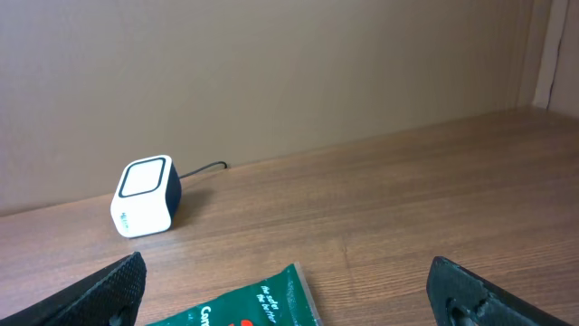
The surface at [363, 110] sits 59.7 cm from the camera.
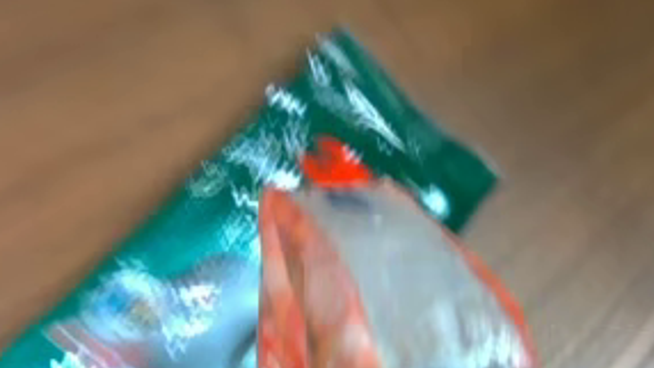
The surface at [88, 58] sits 40.6 cm from the camera.
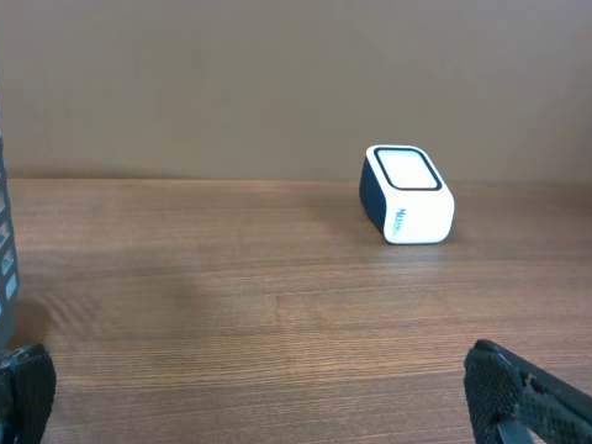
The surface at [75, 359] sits 29.3 cm from the camera.
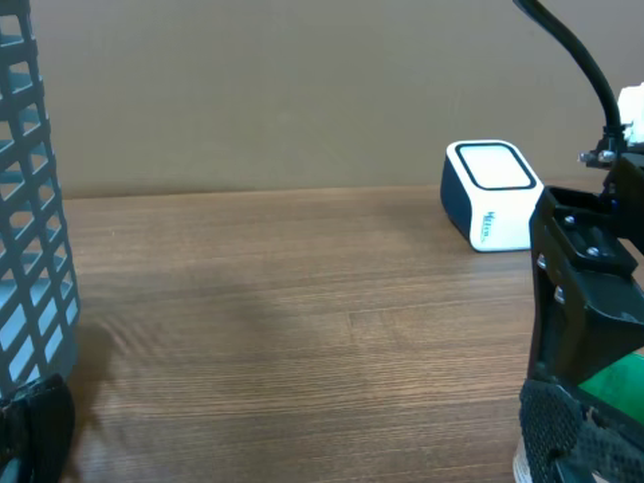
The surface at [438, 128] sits 60.7 cm from the camera.
